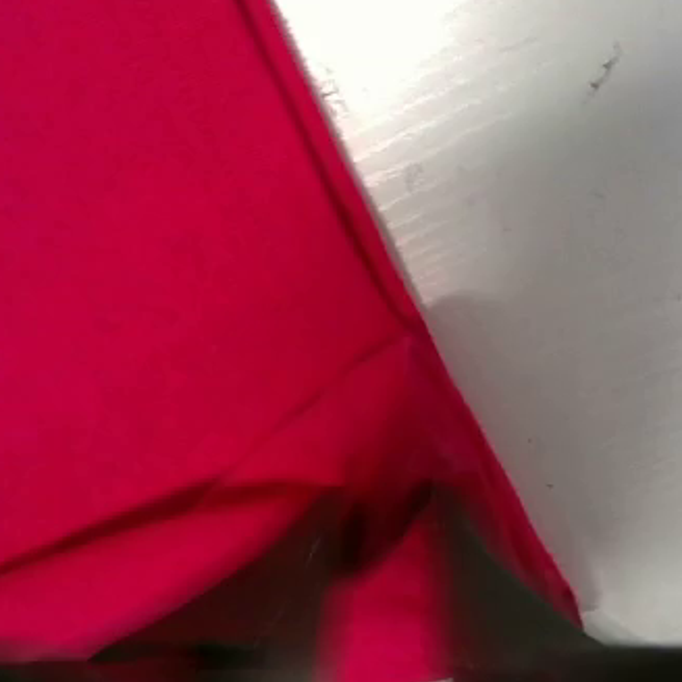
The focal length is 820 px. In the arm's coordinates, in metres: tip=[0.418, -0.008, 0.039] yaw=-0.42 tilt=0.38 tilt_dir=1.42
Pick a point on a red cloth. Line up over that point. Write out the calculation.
Red cloth: pixel (90, 319)
Going straight down, the gripper lands at: (404, 433)
Gap right in the image ≈ -0.066 m
Gap up in the image ≈ 0.022 m
Image right, in the arm's axes = (cos(yaw), sin(yaw)) = (cos(-0.42), sin(-0.42)) = (0.913, -0.408)
Image up, in the arm's axes = (-sin(yaw), cos(yaw)) = (0.408, 0.913)
Move = gap right × image right + gap up × image up = -0.066 × (0.913, -0.408) + 0.022 × (0.408, 0.913) = (-0.051, 0.047) m
Goal = tip + move = (0.418, -0.008) + (-0.051, 0.047) = (0.367, 0.039) m
Length of the move = √((-0.051)² + 0.047²) = 0.069 m
Lined up before the move (within 0.02 m)? 0.069 ≥ 0.02, so no
